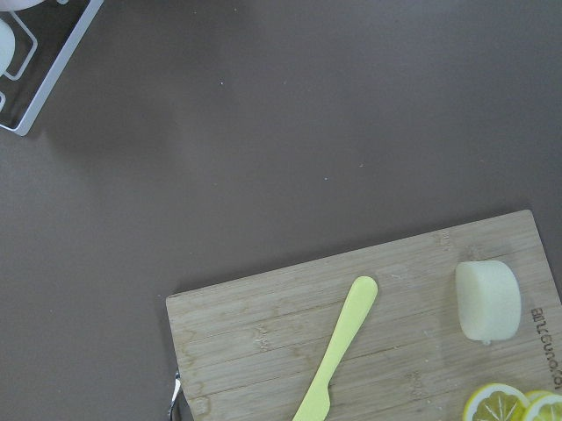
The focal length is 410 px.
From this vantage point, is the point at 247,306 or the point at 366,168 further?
the point at 366,168

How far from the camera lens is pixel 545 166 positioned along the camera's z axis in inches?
15.17

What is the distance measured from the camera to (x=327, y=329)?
1.124 feet

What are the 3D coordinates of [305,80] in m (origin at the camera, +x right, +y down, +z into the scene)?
(0.023, -0.128, 0.394)

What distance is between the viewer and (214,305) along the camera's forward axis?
13.53 inches

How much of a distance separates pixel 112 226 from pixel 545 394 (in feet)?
1.291

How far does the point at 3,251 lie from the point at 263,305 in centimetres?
23.7

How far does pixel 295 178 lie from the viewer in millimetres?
378

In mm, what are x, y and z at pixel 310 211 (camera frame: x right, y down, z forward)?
(27, -1, 374)

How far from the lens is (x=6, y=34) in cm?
29.9

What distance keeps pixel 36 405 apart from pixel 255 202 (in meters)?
0.254

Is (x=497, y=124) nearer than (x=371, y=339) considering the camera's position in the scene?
No

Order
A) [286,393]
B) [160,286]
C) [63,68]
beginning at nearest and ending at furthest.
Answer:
[286,393] < [160,286] < [63,68]

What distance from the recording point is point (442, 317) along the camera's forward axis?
13.66 inches

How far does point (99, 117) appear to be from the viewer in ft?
1.258

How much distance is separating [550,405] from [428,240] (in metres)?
0.160

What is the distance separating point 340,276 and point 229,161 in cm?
14.5

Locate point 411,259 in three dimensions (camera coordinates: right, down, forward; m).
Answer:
(0.112, 0.040, 0.353)

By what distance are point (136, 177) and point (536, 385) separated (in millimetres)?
392

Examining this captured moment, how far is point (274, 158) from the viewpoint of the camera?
0.381 m

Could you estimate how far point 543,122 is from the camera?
0.392 m

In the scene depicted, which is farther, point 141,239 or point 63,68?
point 63,68

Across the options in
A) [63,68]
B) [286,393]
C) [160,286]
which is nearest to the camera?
[286,393]
